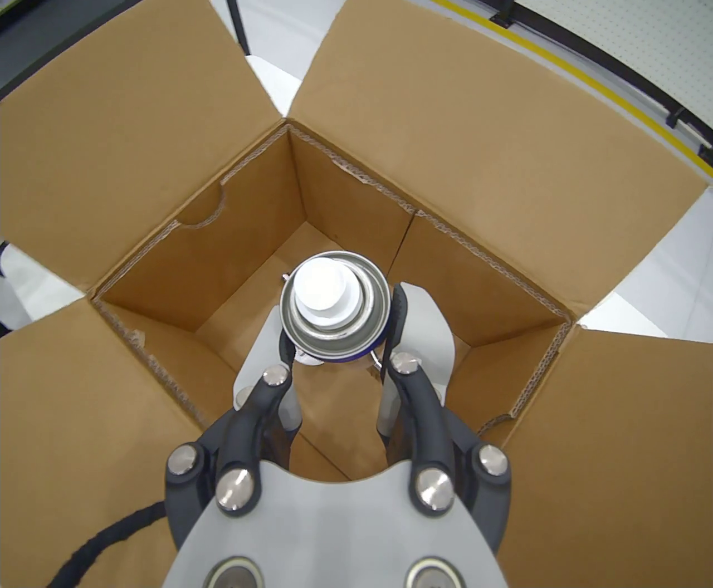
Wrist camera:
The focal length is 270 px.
The spray can is roughly 4 centimeters across.
The distance between the camera and the spray can comes out to 9 centimeters.
